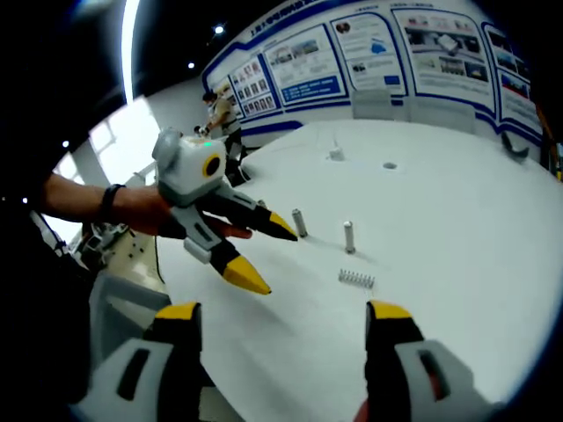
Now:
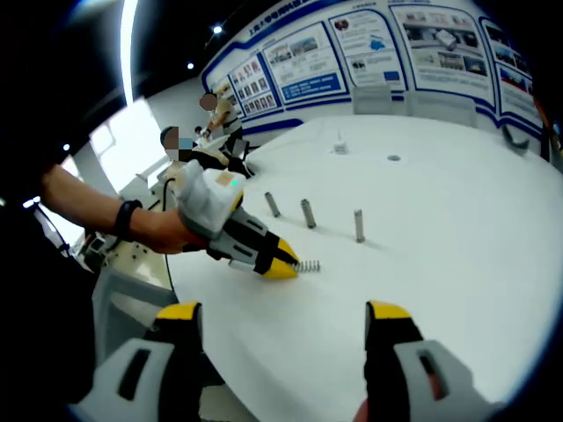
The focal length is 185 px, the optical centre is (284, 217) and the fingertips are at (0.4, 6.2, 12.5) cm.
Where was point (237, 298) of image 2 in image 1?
[231, 304]
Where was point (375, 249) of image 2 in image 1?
[365, 260]
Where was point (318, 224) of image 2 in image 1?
[310, 234]
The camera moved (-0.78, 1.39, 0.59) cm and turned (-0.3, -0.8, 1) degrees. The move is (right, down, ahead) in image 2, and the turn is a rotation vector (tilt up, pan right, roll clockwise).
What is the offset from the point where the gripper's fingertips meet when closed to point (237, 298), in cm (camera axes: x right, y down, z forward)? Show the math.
In image 1: (231, 304)
Lens distortion: too large to triangulate
Estimated depth ~ 26.2 cm
Right of the camera ~ -7.4 cm
Down from the camera ~ 12.6 cm
Offset = (right, down, depth) - fingertips = (-7.4, 12.6, 26.2) - (0.4, 6.2, 12.5) = (-7.8, 6.4, 13.7) cm
Would closing now pinch that exact spot? no
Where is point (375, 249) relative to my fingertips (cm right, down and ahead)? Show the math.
In image 1: (365, 260)
Lens distortion: small
With the camera's turn undone = (365, 260) rotated by (0.3, 0.8, -1) degrees = (369, 258)
Parallax in y = 258 - 249 = 9 px, too small to triangulate
Estimated depth ~ 24.9 cm
Right of the camera ~ 13.5 cm
Down from the camera ~ 4.7 cm
Offset = (right, down, depth) - fingertips = (13.5, 4.7, 24.9) - (0.4, 6.2, 12.5) = (13.1, -1.5, 12.4) cm
Would closing now pinch that exact spot? no
